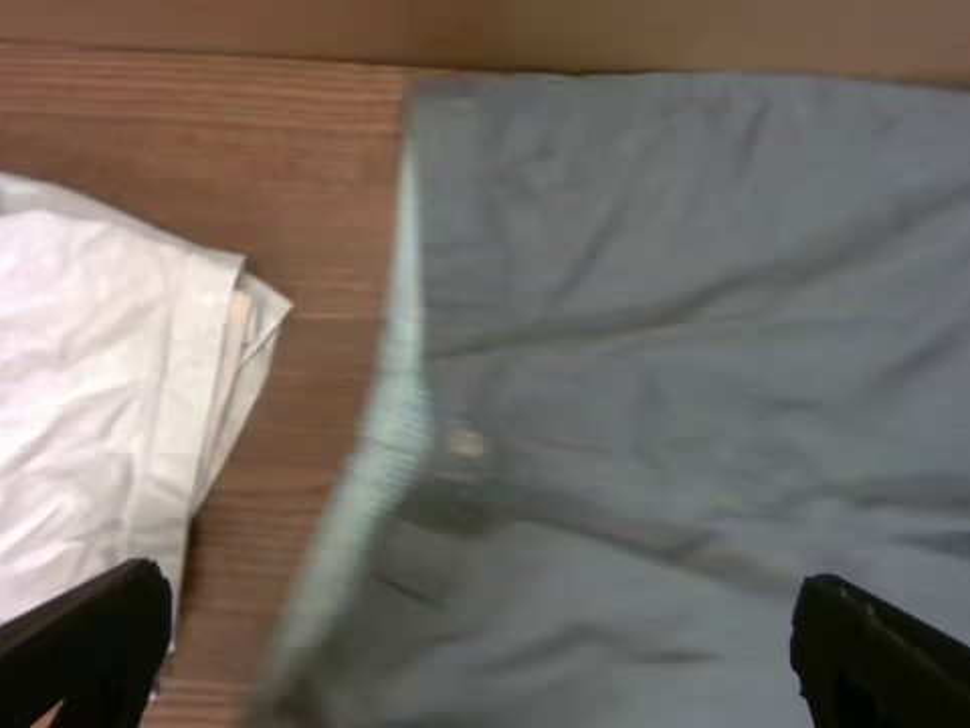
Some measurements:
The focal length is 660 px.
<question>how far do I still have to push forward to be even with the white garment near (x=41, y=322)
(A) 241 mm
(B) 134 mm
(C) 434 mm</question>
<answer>(A)</answer>
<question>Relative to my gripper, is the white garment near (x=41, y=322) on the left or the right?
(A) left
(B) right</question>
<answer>(A)</answer>
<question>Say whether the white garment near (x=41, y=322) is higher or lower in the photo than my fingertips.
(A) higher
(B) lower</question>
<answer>(A)</answer>
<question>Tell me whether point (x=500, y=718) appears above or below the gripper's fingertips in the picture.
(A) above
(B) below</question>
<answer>(B)</answer>
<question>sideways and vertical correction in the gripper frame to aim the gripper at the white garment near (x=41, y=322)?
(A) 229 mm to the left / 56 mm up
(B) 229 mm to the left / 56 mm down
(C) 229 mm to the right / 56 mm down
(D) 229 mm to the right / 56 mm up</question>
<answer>(B)</answer>
